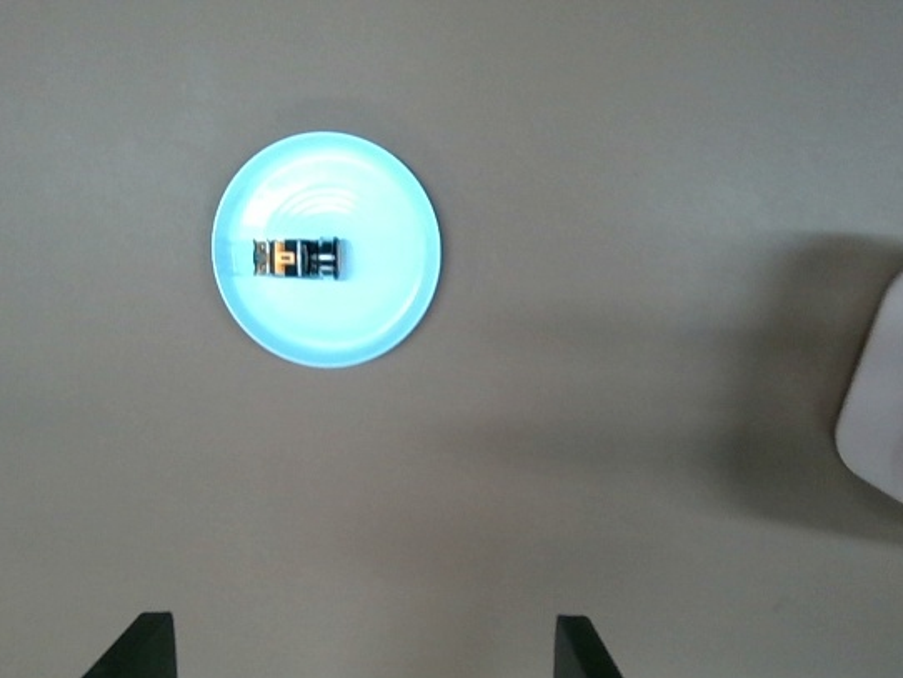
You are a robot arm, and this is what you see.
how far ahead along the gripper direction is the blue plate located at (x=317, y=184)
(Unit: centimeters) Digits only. 37.5
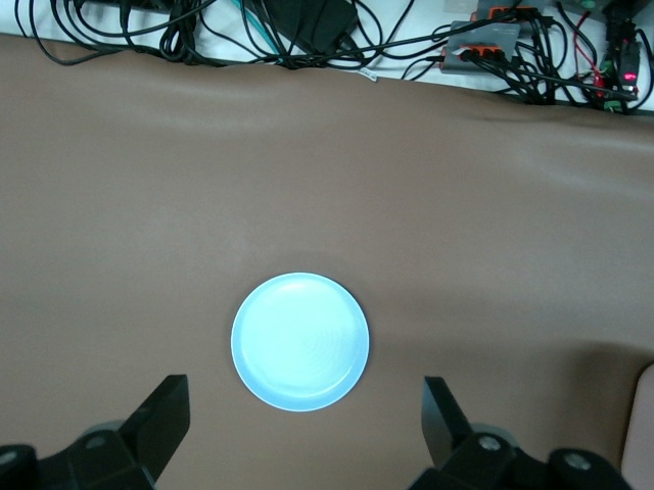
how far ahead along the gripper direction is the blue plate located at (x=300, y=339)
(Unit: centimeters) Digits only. 37.4
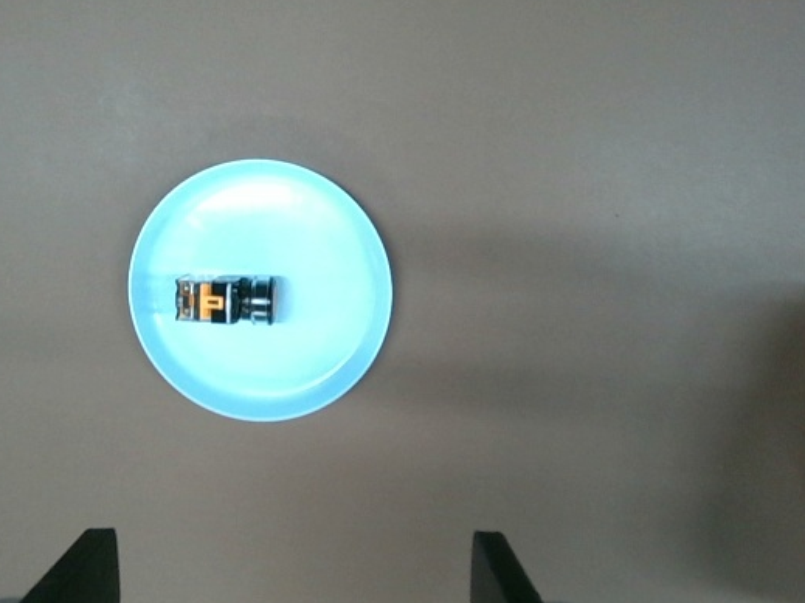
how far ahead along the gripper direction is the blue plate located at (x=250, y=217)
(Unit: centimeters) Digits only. 26.9
